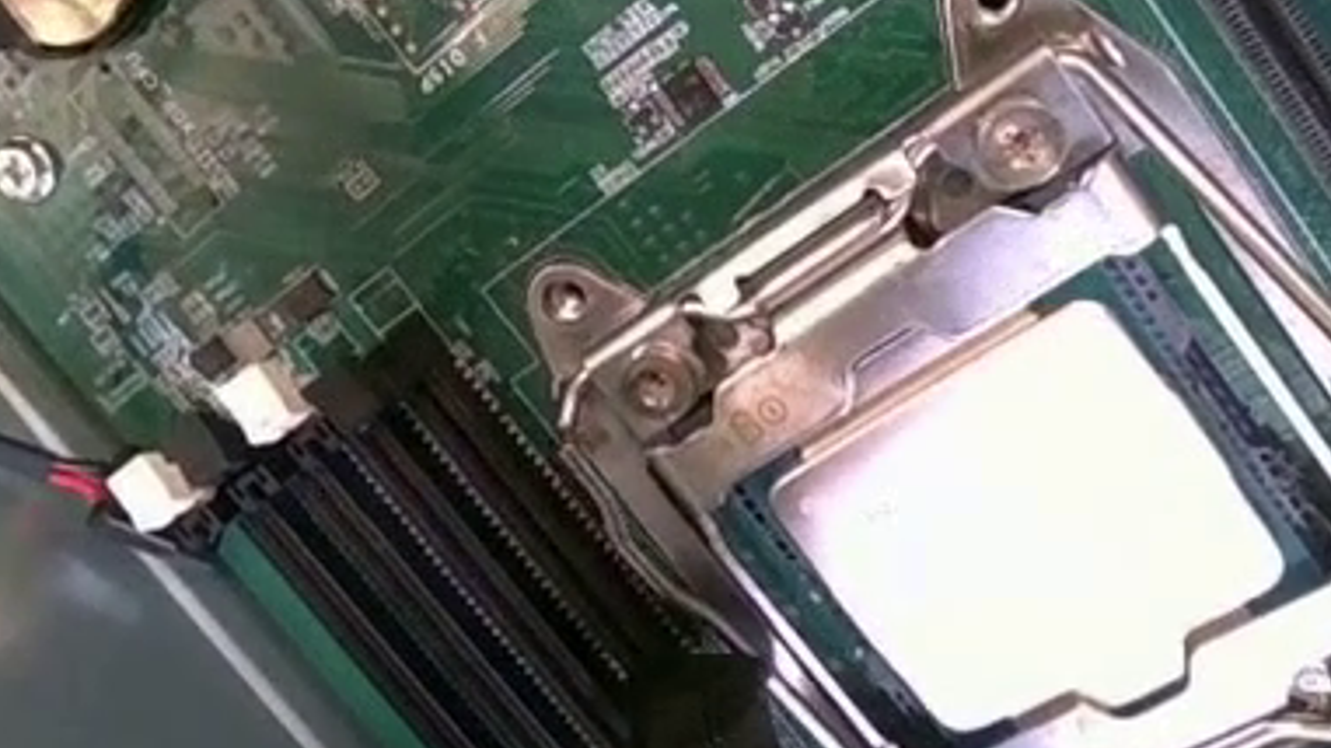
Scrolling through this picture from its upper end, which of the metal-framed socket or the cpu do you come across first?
The metal-framed socket.
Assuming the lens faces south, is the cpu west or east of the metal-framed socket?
West.
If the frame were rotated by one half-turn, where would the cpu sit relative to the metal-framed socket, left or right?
Left.
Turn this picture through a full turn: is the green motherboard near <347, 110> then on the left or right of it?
Left.
